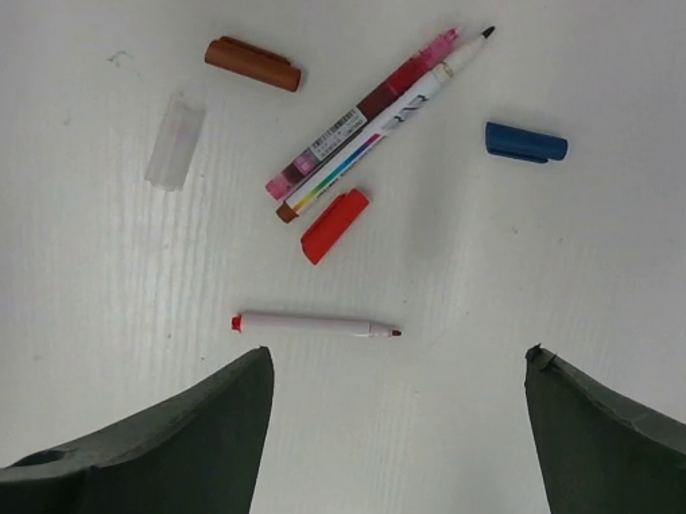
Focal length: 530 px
**How far from the tips of my gripper is the pink pen at (360, 112), in mm? Digits only.**
142

**Lateral shift needed to align the end effector with the brown cap at (252, 64), in mm? Digits only. Use signs: + is right.**
-66

**Is the white pen at (407, 107) at a distance of less than 400 millimeters from the tips of the gripper fingers? (yes/no)**
Yes.

**my fingertips and the blue cap at (526, 142): how far apart, in mm? Digits only.**
152

**Straight-line distance, gripper fingertips to the thin red-tipped pen at (317, 325), in mm? Digits only.**
134

**Along the line the hand is pointing, how far ahead of the fingertips does the brown cap at (252, 64) lie, in mm? Digits only.**
149

**Is the red cap at (334, 225) less than 200 millimeters away from the gripper tips or not? (yes/no)**
Yes.

